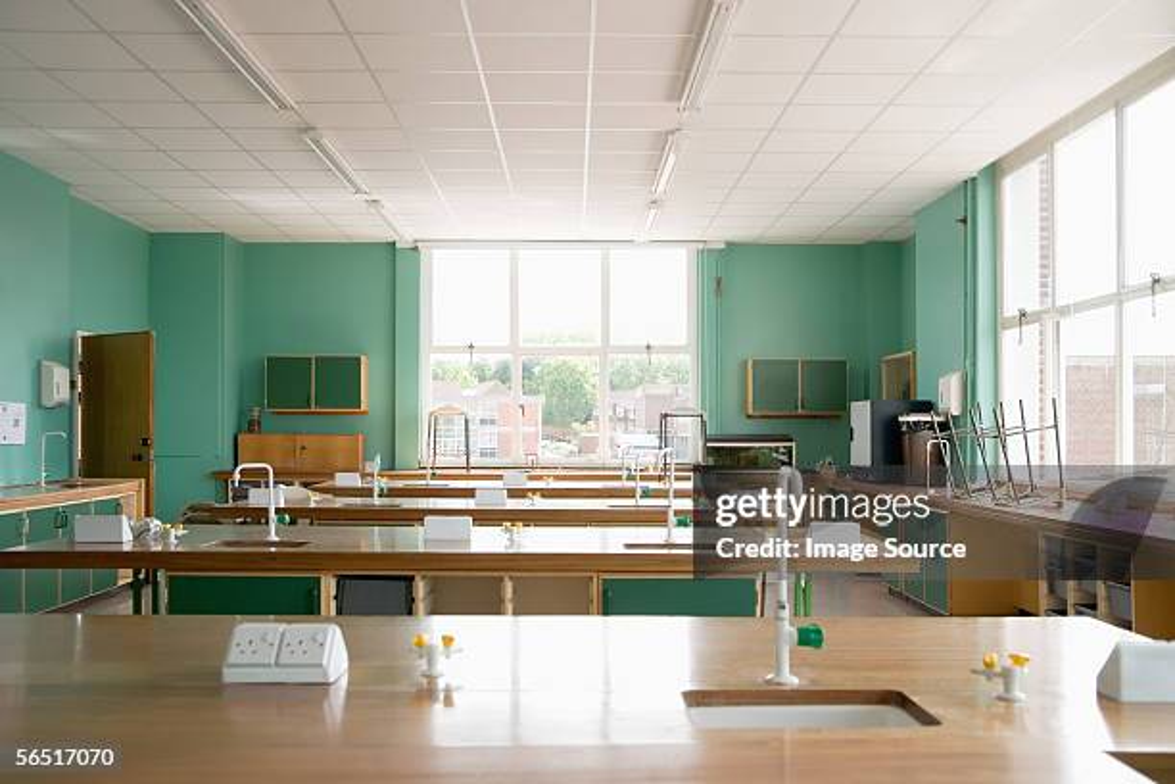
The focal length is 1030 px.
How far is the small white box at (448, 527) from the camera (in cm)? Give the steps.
Edges: (422, 528), (473, 528)
Real size ≈ 23.5 cm
Size in the image = 473 - 422 = 51 px
Depth = focal length * real size / size in the image = 1030 * 23.5 / 51 = 474.6 cm
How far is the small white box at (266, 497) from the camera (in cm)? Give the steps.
Edges: (247, 496), (285, 496)
Real size ≈ 25.1 cm
Size in the image = 285 - 247 = 38 px
Depth = focal length * real size / size in the image = 1030 * 25.1 / 38 = 680.3 cm
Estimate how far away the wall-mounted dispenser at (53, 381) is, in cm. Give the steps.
Edges: (54, 361), (54, 408)
Real size ≈ 38.7 cm
Size in the image = 408 - 361 = 47 px
Depth = focal length * real size / size in the image = 1030 * 38.7 / 47 = 848.1 cm
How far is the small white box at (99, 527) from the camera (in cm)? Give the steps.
Edges: (73, 529), (132, 529)
Real size ≈ 27.2 cm
Size in the image = 132 - 73 = 59 px
Depth = focal length * real size / size in the image = 1030 * 27.2 / 59 = 474.8 cm
